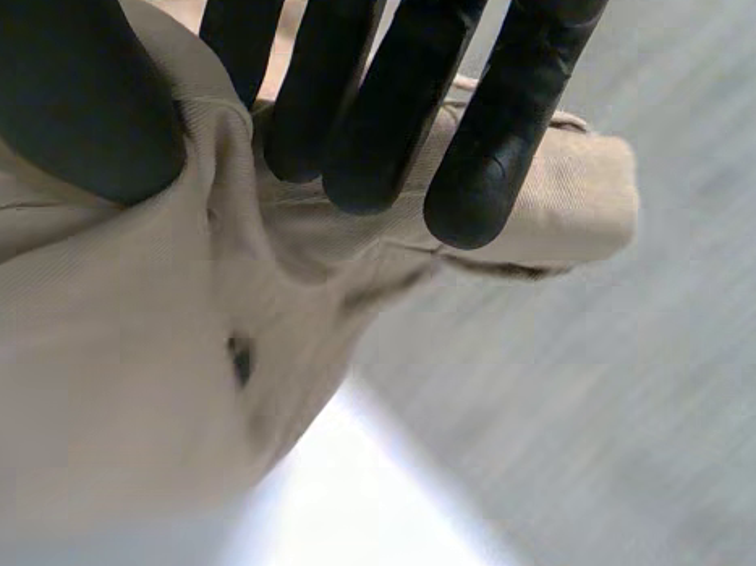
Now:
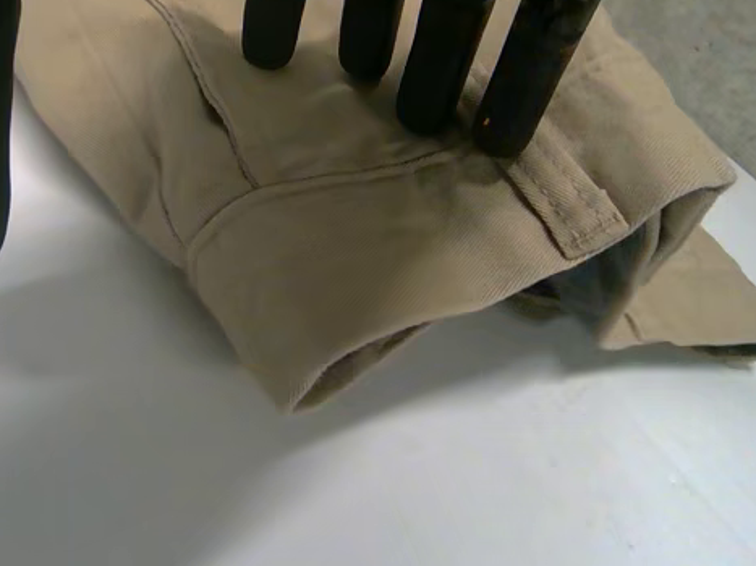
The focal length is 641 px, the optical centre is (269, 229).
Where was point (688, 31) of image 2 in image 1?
[380, 347]
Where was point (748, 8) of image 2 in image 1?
[425, 335]
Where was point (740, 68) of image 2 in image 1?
[422, 389]
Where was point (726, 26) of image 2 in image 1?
[409, 348]
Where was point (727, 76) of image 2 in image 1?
[413, 395]
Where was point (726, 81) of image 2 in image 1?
[412, 399]
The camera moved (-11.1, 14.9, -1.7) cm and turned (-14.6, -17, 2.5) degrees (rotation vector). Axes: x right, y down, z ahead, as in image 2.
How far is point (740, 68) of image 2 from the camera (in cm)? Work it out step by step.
Same point in image 1: (422, 389)
Lens distortion: small
Without the rotation = (422, 389) rotated by (14.6, 17, -2.5) degrees = (642, 219)
Disparity in y = 219 - 68 = 151 px
Pixels from centre = 219 - 229 = -10 px
Depth = (focal length × move down - pixels from centre × move ahead) / disparity = (641 × 14.9 - (-10) × (-1.7)) / 151 = (9550.9 - 17) / 151 = 9533.9 / 151 = 63.1 cm
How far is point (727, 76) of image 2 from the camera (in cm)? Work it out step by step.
Same point in image 1: (413, 395)
Lens distortion: small
Without the rotation = (413, 395) rotated by (14.6, 17, -2.5) degrees = (630, 225)
Disparity in y = 225 - 76 = 149 px
Pixels from centre = 225 - 229 = -4 px
Depth = (focal length × move down - pixels from centre × move ahead) / disparity = (641 × 14.9 - (-4) × (-1.7)) / 149 = (9550.9 - 6.8) / 149 = 9544.1 / 149 = 64.1 cm
